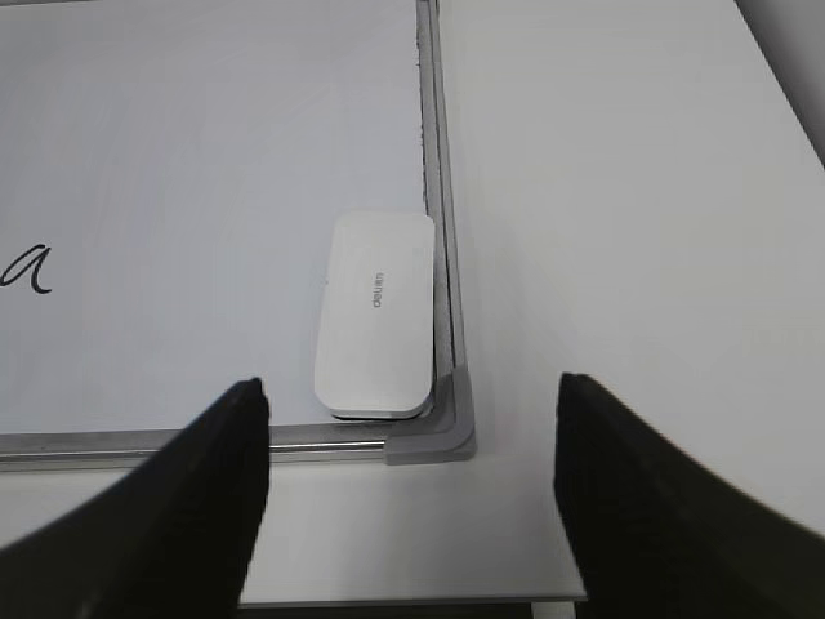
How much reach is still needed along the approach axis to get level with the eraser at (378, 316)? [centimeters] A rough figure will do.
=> Around 21 cm
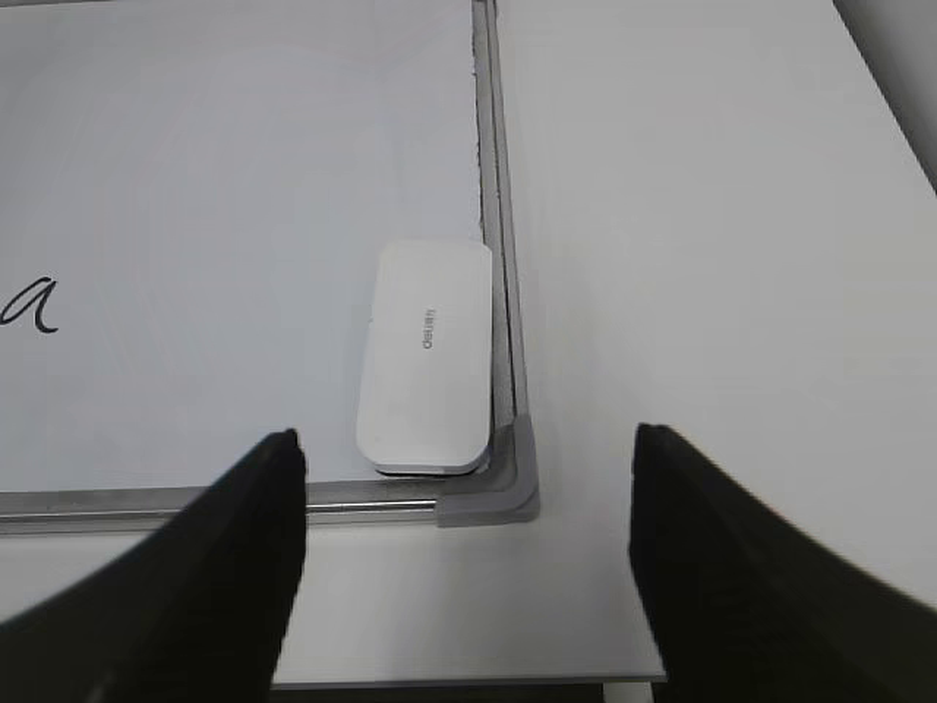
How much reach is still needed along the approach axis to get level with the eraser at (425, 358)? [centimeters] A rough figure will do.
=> Around 22 cm
